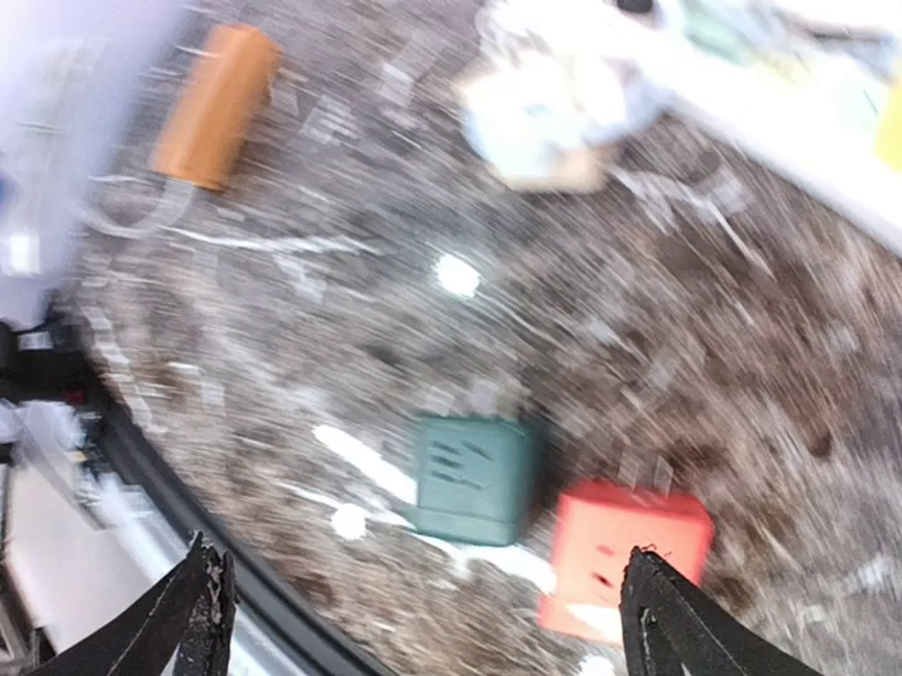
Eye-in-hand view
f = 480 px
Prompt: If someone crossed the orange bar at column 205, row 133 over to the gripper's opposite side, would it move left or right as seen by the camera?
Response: Right.

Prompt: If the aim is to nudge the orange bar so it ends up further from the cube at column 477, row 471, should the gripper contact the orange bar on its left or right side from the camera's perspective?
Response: Right.

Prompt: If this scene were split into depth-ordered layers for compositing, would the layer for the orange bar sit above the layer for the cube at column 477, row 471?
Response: No.

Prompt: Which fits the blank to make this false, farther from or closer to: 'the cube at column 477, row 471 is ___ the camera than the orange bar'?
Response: Farther from.

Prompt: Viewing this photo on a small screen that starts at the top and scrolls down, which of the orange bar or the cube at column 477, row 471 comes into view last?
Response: The cube.

